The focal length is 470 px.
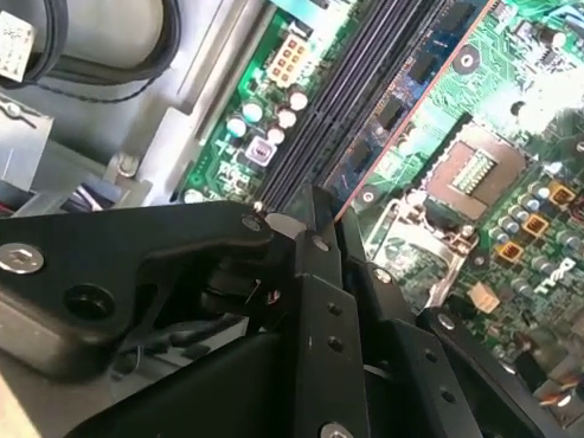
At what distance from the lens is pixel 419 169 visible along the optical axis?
0.735ft

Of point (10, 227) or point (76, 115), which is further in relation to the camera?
point (76, 115)

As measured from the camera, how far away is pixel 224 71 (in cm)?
21.1

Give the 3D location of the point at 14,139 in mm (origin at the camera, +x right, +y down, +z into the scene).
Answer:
(-98, -28, 168)

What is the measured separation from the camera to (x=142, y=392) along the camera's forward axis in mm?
66

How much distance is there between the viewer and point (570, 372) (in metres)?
0.246

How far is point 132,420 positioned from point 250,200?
171mm

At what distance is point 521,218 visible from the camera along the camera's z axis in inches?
9.00

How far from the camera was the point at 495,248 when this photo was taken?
0.243 m

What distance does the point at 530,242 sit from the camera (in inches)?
9.58

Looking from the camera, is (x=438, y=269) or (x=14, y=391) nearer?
(x=14, y=391)

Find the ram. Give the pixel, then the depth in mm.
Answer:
(419, 79), 151 mm

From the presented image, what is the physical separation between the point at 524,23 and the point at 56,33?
0.187 m

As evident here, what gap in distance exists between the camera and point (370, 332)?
10.2cm

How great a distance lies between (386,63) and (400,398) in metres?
0.152

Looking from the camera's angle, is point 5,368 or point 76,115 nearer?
point 5,368

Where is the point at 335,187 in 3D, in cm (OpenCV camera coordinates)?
(1.6, -1.1, 16.5)
